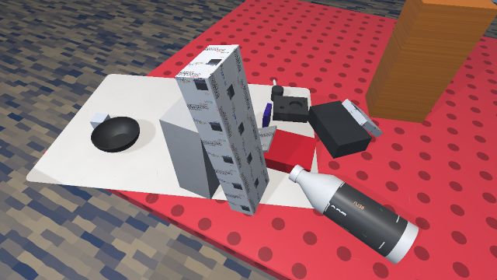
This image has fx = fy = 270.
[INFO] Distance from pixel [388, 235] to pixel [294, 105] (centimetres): 34.0 centimetres
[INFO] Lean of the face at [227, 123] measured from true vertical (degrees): 13 deg
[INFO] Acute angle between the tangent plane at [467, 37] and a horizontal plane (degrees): 90 deg
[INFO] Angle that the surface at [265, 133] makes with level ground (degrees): 29 deg
